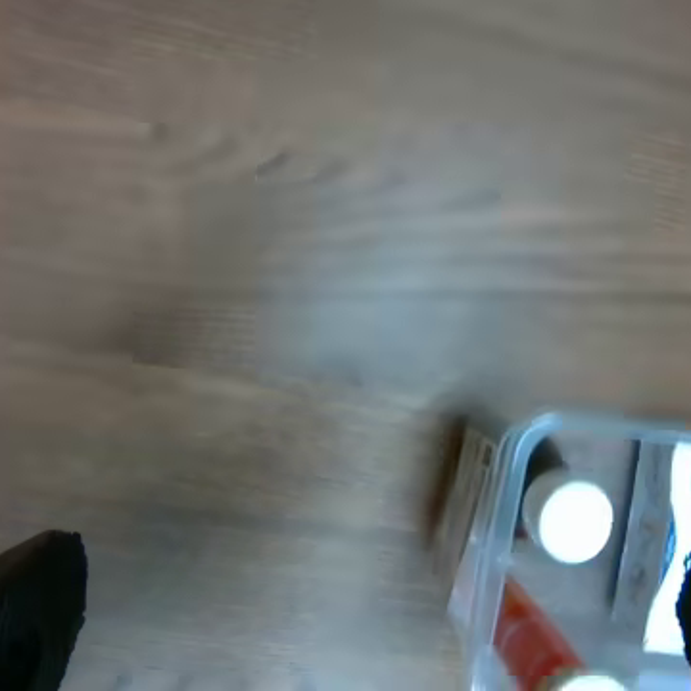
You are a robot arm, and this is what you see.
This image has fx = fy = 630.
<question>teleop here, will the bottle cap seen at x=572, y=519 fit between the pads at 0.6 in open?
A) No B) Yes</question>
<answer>A)</answer>
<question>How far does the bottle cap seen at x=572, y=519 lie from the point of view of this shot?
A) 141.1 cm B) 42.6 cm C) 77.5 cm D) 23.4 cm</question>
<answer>D)</answer>
